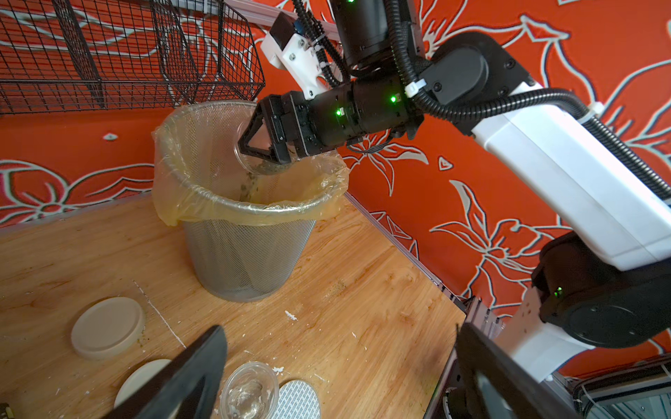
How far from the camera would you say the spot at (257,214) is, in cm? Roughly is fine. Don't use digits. twenty-eight centimetres
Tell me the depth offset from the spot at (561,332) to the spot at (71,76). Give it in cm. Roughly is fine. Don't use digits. seven centimetres
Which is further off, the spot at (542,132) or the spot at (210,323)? the spot at (210,323)
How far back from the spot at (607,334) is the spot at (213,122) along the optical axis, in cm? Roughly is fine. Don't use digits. seventeen centimetres
